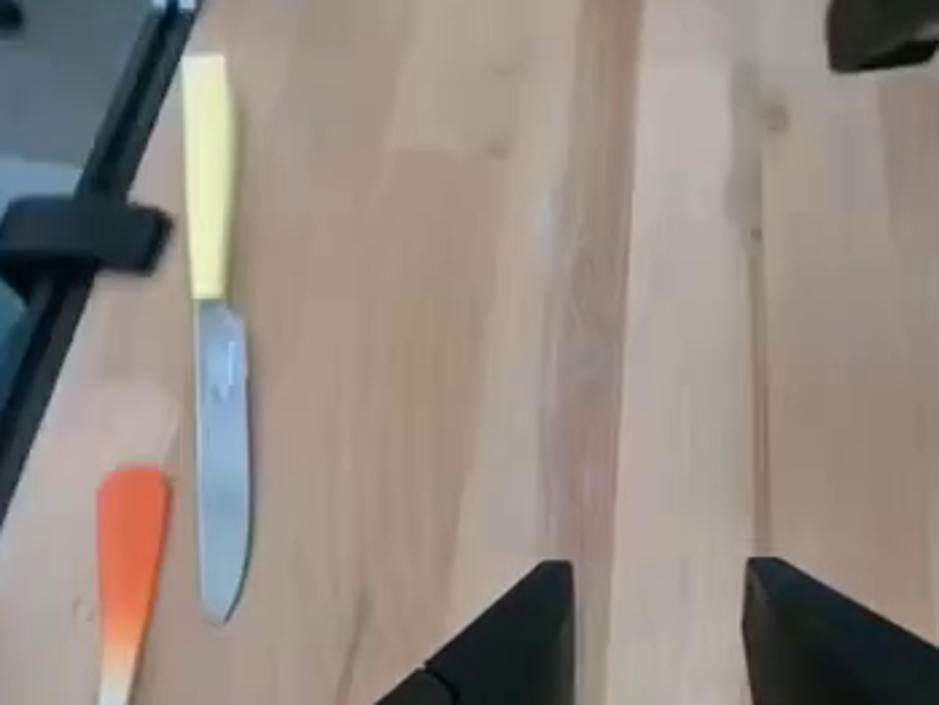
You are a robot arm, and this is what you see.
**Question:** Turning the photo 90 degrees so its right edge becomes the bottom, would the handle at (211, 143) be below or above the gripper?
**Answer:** above

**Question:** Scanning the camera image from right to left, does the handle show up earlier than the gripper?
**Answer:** no

